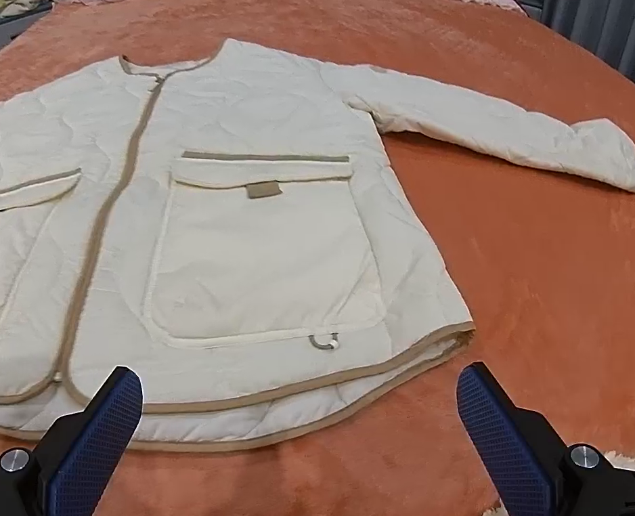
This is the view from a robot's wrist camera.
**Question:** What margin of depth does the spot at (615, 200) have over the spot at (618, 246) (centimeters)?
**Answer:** 6.0 cm

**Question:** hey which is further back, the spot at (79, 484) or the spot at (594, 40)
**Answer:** The spot at (594, 40)

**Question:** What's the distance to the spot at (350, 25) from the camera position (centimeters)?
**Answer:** 82.5 cm

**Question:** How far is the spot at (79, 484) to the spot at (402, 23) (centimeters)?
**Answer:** 105.8 cm

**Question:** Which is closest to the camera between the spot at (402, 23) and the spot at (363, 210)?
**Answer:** The spot at (363, 210)

